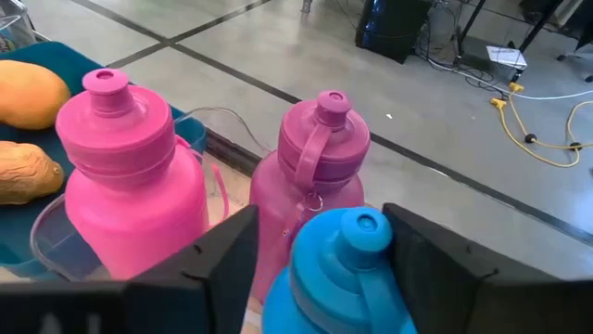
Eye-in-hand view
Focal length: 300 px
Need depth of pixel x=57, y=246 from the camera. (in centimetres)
20 centimeters
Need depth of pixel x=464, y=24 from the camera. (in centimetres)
290 centimeters
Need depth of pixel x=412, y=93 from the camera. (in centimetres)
219 centimeters
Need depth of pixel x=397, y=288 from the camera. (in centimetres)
9 centimeters
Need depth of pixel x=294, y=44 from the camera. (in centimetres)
240 centimeters
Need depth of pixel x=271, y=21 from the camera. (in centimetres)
261 centimeters
